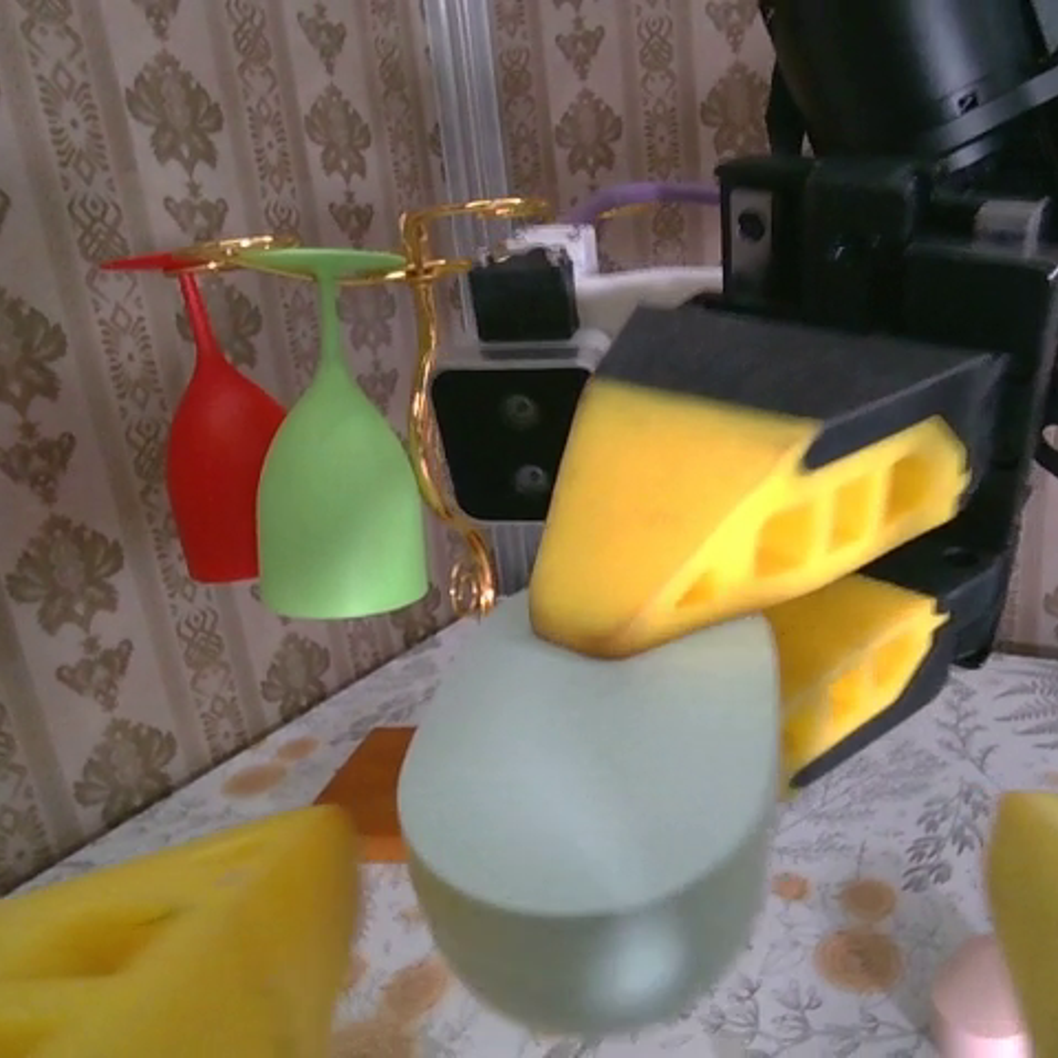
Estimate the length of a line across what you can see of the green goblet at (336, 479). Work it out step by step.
Physical size ~ 16.8 cm
Edge pixels: (321, 250), (346, 617)
Size in the image = sqrt((346 - 321)**2 + (617 - 250)**2) = 368 px
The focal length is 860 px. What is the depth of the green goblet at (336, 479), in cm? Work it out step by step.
Depth = focal length * physical size / size in the image = 860 * 16.8 / 368 = 39.3 cm
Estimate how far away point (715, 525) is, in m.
0.099
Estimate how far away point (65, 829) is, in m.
0.520
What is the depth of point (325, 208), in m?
0.671
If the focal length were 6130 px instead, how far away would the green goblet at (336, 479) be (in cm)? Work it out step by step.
Depth = focal length * physical size / size in the image = 6130 * 16.8 / 368 = 279.8 cm
